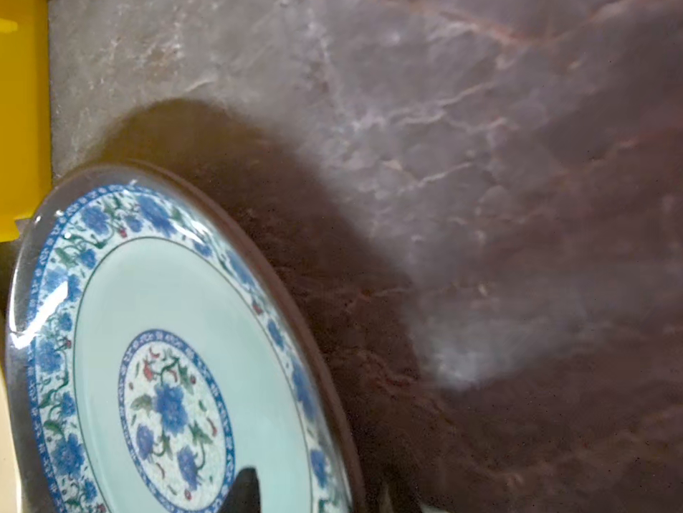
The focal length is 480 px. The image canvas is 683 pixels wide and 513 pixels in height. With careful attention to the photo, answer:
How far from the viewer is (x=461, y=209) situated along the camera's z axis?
0.091m

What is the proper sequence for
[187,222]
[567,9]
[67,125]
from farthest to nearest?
[67,125] → [187,222] → [567,9]

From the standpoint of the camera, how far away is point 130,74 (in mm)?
139

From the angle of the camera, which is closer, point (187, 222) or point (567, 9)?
point (567, 9)

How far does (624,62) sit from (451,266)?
0.041 m

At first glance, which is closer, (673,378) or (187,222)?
(673,378)

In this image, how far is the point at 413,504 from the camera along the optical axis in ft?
0.317

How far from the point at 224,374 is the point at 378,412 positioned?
4.3 cm

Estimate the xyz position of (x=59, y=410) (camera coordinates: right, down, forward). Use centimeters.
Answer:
(-10.4, 5.3, 17.5)

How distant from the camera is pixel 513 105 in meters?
0.083

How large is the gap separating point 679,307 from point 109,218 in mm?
135

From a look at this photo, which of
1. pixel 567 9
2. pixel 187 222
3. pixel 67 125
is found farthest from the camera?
pixel 67 125

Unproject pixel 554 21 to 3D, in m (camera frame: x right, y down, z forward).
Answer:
(0.034, -0.036, 0.078)

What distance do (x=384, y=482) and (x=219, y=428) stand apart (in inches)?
1.93

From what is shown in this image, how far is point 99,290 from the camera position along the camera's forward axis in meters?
0.154

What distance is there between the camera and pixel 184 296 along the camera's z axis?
0.430ft

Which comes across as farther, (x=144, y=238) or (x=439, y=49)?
(x=144, y=238)

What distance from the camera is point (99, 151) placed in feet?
0.503

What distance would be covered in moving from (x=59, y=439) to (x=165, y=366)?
0.070m

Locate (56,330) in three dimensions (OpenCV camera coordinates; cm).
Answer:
(-10.2, 2.4, 16.7)

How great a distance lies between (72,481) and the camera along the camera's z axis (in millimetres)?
175

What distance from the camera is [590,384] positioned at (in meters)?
0.084

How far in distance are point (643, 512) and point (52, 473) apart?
18.3cm
